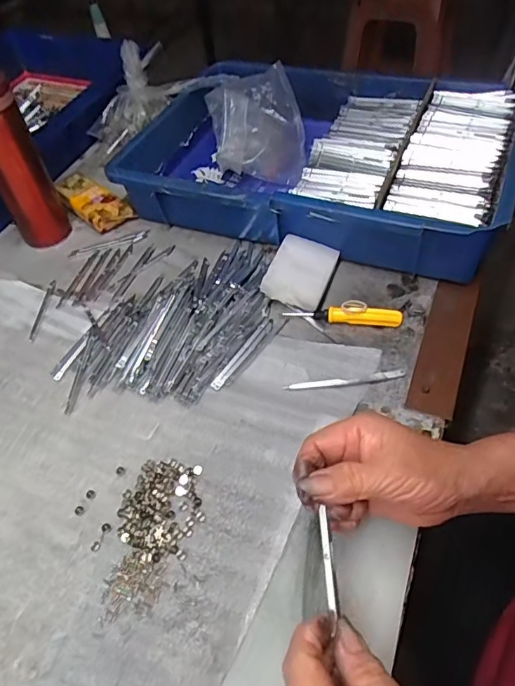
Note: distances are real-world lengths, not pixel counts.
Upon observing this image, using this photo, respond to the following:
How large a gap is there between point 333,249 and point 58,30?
1641 mm

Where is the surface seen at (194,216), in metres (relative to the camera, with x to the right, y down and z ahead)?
(-0.071, -0.142, 0.555)

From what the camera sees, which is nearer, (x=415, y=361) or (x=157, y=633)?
(x=157, y=633)

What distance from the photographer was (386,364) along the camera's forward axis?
445mm

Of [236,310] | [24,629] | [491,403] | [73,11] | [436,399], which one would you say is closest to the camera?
[24,629]

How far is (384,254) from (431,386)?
144 mm

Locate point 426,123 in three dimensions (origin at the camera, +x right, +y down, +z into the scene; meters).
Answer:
(0.185, -0.240, 0.541)

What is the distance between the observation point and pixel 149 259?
564 millimetres

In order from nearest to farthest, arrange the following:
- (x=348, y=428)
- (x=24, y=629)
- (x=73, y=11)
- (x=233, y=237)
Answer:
(x=348, y=428) → (x=24, y=629) → (x=233, y=237) → (x=73, y=11)

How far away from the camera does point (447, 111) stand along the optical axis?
551 millimetres

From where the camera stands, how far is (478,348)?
118.1cm

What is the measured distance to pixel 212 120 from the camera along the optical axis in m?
0.655

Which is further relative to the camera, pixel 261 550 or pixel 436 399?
pixel 436 399

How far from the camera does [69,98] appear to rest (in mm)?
776

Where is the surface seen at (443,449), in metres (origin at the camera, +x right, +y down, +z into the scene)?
(0.113, 0.065, 0.300)

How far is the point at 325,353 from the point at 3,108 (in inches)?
15.16

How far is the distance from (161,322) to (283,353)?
0.120 metres

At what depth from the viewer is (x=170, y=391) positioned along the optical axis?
17.34 inches

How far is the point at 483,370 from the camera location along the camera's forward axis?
1.134 metres

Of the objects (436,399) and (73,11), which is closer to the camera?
(436,399)

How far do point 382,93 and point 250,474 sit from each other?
0.490 m

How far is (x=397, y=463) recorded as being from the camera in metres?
0.286

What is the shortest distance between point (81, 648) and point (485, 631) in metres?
0.334
